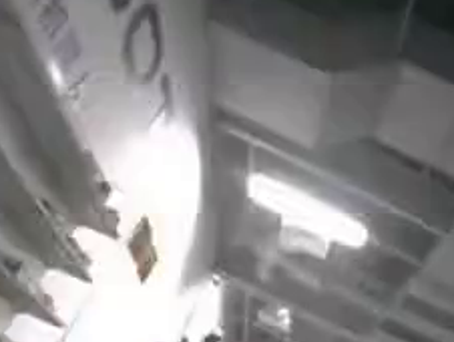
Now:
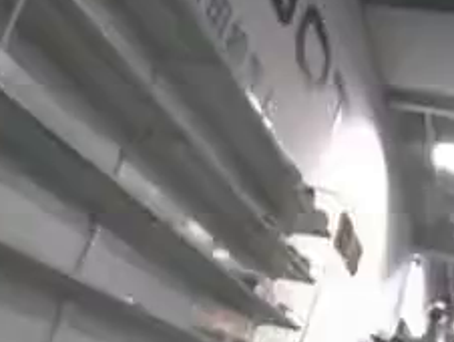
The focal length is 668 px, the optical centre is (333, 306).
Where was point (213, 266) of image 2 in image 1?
out of view
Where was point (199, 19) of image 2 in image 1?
out of view
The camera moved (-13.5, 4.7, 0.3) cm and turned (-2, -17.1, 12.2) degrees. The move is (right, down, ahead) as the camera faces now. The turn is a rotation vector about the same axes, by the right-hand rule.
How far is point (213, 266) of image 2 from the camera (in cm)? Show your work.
Match in image 1: out of view, so can't triangulate
Estimated depth ≈ 291.9 cm
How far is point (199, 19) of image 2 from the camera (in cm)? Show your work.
Match in image 1: out of view, so can't triangulate
Estimated depth ≈ 221.1 cm
